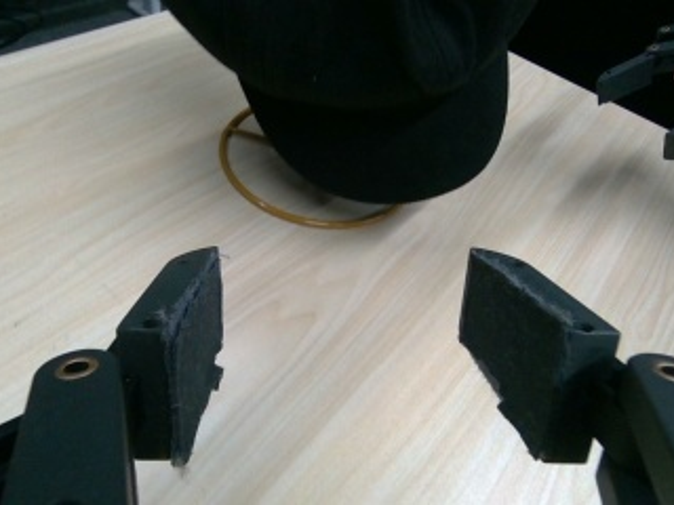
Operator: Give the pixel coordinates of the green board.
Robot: I can't find the green board in this picture.
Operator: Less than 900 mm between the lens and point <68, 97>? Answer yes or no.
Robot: Yes
